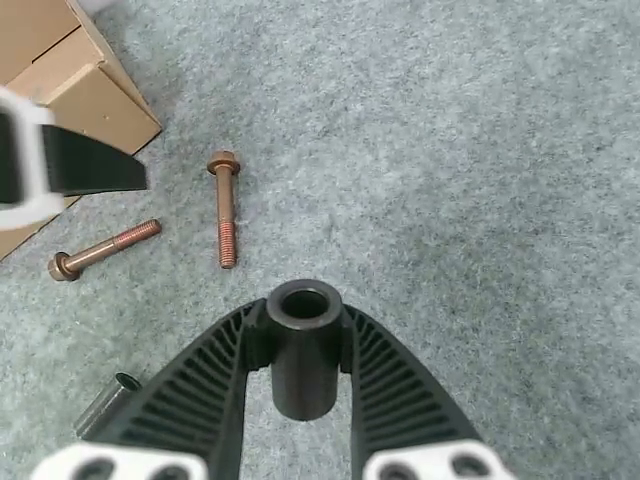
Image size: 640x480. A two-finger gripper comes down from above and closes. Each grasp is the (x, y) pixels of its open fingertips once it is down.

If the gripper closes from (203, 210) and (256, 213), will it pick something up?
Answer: Yes

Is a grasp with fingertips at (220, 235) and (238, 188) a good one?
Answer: No

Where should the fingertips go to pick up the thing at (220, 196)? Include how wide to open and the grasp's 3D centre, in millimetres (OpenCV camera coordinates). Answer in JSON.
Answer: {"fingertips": [[205, 215], [253, 208]], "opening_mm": 33, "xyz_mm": [-62, -18, 281]}

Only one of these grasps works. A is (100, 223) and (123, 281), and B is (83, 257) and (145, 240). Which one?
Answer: A

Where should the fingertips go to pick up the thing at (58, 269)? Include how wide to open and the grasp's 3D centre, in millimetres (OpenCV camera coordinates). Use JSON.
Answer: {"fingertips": [[107, 232], [116, 270]], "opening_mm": 32, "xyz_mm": [-143, 7, 297]}

